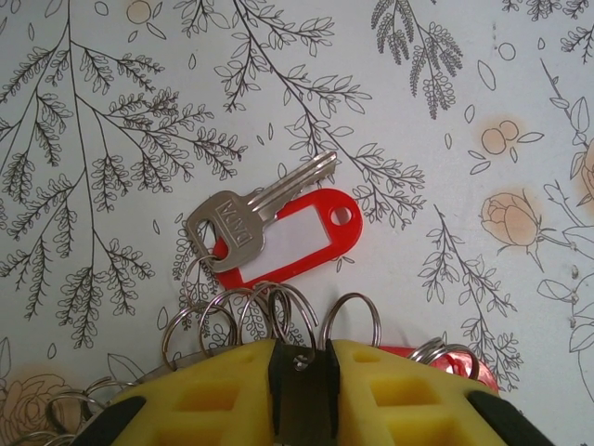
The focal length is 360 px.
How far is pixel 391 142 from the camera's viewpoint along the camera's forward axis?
4.68 inches

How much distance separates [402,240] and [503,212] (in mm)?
34

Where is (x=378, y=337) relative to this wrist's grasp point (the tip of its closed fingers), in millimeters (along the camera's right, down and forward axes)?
(22, 1, 17)

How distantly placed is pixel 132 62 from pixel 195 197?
54 millimetres

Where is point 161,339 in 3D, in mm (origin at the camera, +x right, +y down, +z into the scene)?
(-44, 36, 113)

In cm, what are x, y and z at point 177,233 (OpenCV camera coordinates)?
(-4.0, 0.3, 11.7)

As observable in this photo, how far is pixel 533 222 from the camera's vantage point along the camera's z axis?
11.4 centimetres

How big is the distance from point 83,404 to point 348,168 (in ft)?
0.367

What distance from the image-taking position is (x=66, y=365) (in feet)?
0.371

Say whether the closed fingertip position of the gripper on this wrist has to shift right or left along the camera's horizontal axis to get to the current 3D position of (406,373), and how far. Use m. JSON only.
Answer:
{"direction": "right", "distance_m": 0.019}

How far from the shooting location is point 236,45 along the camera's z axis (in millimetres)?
125

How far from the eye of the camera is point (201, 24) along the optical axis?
0.415 feet

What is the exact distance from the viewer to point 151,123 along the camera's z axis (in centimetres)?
12.2

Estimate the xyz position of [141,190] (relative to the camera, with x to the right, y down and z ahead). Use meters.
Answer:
(-0.053, -0.011, 0.120)

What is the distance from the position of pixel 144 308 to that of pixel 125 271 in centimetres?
1.3

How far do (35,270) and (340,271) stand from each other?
9.9 centimetres

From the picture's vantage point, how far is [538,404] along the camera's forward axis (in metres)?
0.107

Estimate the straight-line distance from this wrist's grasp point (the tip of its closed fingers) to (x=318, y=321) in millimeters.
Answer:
20

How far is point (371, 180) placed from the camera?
11.8 centimetres

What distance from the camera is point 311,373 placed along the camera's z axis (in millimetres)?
105

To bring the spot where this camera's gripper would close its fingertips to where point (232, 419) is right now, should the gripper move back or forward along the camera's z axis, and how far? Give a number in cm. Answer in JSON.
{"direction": "back", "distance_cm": 3.5}

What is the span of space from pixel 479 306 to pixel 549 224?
0.035 metres
